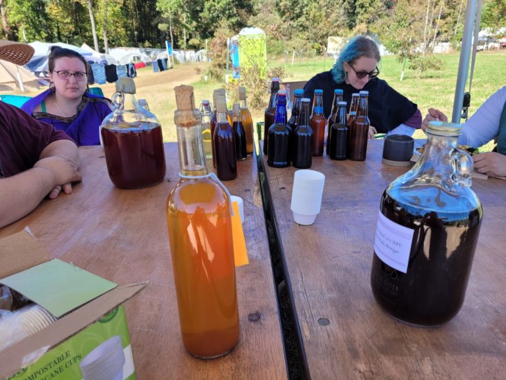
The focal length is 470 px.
Confirm or deny: the brown glass bottle seen at (x=428, y=233) is wider than 22 cm.
=> Nope
is the amber beer bottle seen at (x=201, y=244) over 3 cm wide
=> Yep
Which of the eyeglasses seen at (x=68, y=74) and the amber beer bottle seen at (x=201, y=244) is the physically bigger object?
=> The amber beer bottle
Jaw opening for the black plastic cup?
=> 8.2 cm
Between the sunglasses on woman and the brown glass bottle seen at (x=428, y=233), who has larger size in reality?
=> The brown glass bottle
